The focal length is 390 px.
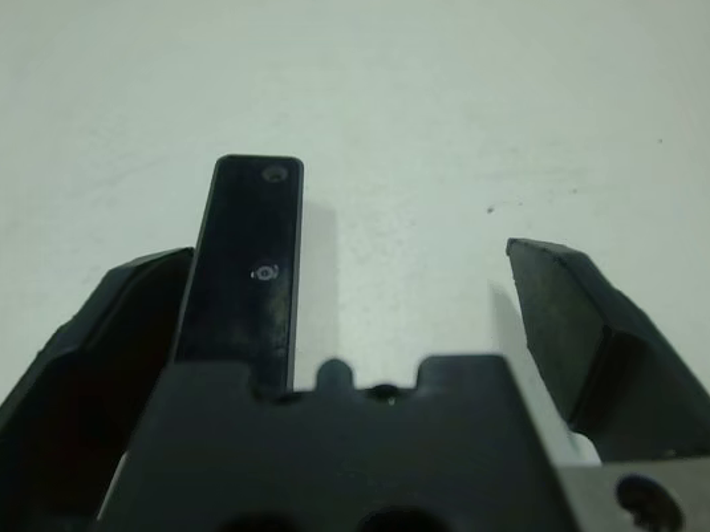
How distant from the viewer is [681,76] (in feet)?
0.765

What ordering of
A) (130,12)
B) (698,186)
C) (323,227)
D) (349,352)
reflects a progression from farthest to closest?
(130,12)
(698,186)
(323,227)
(349,352)

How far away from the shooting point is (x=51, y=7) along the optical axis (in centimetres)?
22.3

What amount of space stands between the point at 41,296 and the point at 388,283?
10.5 cm

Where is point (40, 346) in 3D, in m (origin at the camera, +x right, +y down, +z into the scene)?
(-0.087, 0.022, 0.106)

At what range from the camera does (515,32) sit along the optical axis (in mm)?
247

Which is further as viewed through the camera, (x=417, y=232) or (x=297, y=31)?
(x=297, y=31)

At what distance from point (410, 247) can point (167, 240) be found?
0.272 ft

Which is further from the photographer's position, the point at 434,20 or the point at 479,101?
the point at 434,20

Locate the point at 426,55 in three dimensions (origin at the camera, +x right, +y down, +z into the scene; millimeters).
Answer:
(40, -117, 221)

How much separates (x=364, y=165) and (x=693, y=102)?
0.641 feet

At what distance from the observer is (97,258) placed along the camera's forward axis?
125 millimetres

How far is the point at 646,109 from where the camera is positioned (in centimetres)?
20.6

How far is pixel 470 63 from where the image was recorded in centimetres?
22.0

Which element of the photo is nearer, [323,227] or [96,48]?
[323,227]

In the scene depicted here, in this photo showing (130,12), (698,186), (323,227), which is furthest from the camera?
(130,12)

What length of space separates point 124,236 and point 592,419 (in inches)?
5.57

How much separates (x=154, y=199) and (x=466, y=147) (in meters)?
0.129

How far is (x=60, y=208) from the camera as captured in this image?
0.135m

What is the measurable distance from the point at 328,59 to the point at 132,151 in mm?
113

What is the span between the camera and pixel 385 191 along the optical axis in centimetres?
15.4

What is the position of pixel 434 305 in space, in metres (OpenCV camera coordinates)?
(0.025, 0.013, 0.125)

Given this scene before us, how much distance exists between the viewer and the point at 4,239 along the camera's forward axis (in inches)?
4.96
